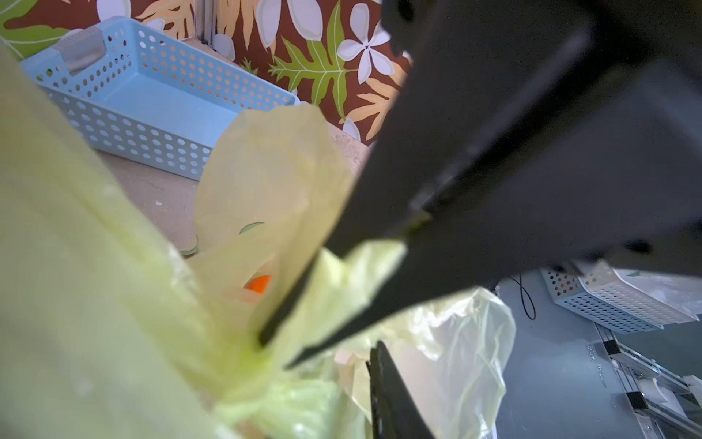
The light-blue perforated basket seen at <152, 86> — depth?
44.1 cm

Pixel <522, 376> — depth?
45.3 cm

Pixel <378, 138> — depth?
4.2 cm

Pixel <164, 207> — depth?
33.5 cm

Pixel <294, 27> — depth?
59.3 cm

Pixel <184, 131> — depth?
41.8 cm

